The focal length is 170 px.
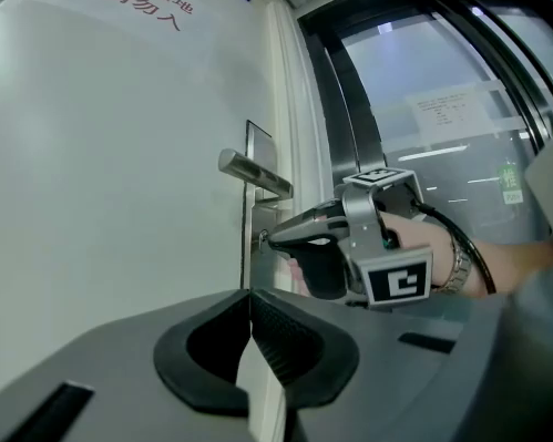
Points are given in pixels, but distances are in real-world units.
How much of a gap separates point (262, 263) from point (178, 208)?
149mm

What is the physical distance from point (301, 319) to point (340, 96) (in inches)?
34.84

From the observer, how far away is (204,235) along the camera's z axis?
0.594ft

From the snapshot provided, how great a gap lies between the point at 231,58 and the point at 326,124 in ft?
1.54

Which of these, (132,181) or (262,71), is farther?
(262,71)

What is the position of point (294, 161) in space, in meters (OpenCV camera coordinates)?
(0.037, -0.116, 0.317)

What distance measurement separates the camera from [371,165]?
60.5 centimetres

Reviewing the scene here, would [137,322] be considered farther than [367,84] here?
No

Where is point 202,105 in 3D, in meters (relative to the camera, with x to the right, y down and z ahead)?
(-0.095, -0.156, 0.180)

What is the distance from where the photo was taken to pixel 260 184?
0.18 metres

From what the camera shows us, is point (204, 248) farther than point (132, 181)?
Yes

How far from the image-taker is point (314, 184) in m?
0.35

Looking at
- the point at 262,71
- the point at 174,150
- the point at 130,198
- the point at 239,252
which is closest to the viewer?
the point at 130,198

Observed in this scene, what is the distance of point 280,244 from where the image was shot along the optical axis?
21.7 centimetres

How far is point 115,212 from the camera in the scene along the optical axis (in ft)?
0.34

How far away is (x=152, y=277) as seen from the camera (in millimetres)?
129

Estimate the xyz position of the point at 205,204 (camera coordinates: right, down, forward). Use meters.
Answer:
(-0.083, -0.019, 0.184)

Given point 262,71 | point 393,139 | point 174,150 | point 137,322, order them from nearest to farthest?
point 137,322, point 174,150, point 262,71, point 393,139

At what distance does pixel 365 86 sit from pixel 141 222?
966mm

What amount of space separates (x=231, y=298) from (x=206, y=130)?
20.2 centimetres

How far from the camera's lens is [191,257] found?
16.5cm

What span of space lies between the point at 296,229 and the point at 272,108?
11.34 inches

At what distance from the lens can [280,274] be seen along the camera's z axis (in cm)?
28.8
